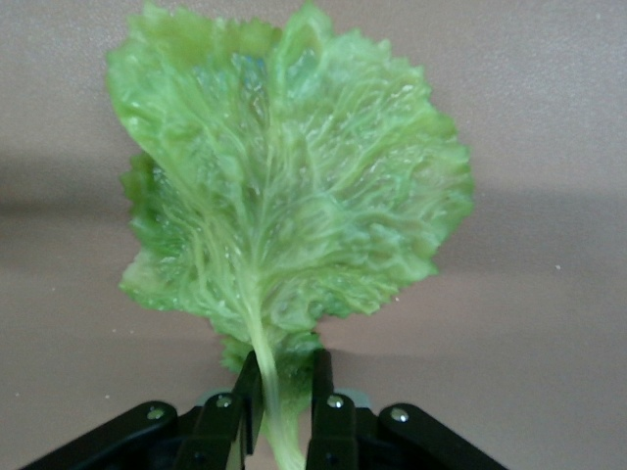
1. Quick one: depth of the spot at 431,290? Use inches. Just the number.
5.9
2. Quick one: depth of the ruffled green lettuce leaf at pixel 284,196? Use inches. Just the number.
4.8
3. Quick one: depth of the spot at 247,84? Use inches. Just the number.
4.5
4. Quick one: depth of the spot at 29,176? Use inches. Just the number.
5.5
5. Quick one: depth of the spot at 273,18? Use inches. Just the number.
4.9
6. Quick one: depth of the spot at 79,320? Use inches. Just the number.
6.1
